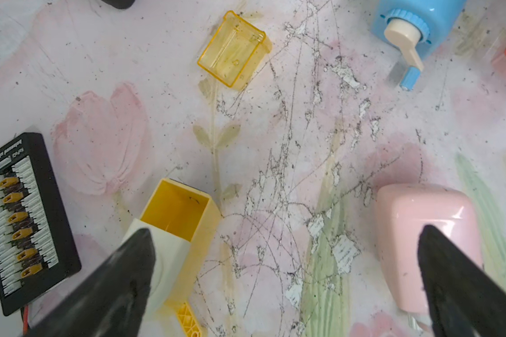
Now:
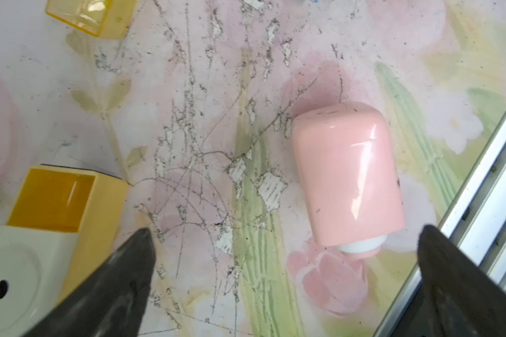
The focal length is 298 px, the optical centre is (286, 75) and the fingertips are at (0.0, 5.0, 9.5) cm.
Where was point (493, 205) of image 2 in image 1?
out of view
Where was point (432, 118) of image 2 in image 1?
out of view
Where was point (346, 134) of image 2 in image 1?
[436, 208]
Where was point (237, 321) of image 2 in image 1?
out of view
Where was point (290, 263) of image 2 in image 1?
[353, 335]
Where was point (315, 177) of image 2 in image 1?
[404, 242]
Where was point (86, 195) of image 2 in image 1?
[200, 213]
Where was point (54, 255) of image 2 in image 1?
[173, 257]
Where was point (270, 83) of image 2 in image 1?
[356, 152]
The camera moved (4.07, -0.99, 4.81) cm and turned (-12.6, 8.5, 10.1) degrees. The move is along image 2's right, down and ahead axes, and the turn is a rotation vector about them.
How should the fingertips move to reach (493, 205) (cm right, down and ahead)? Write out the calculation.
In image 1: out of view, so can't triangulate
Estimated depth ≈ 23.5 cm
Right of the camera ≈ 16.4 cm
Down from the camera ≈ 9.6 cm
From the fingertips = (right, down, depth) - fingertips = (16.4, 9.6, 23.5) - (0.0, 5.0, 9.5) = (16.4, 4.6, 14.0) cm
Is that point where the fingertips would close? no
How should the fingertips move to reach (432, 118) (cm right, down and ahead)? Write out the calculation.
In image 1: out of view, so can't triangulate
Estimated depth ≈ 23.6 cm
Right of the camera ≈ 11.6 cm
Down from the camera ≈ 3.1 cm
From the fingertips = (right, down, depth) - fingertips = (11.6, 3.1, 23.6) - (0.0, 5.0, 9.5) = (11.6, -1.9, 14.1) cm
Is that point where the fingertips would close? no
